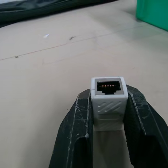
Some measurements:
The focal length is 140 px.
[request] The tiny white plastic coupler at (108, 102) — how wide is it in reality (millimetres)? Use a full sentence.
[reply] The physical width of the tiny white plastic coupler at (108, 102) comes out to 19 mm.
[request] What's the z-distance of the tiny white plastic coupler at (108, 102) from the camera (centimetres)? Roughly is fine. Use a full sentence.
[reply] The tiny white plastic coupler at (108, 102) lies at roughly 8 cm from the camera.
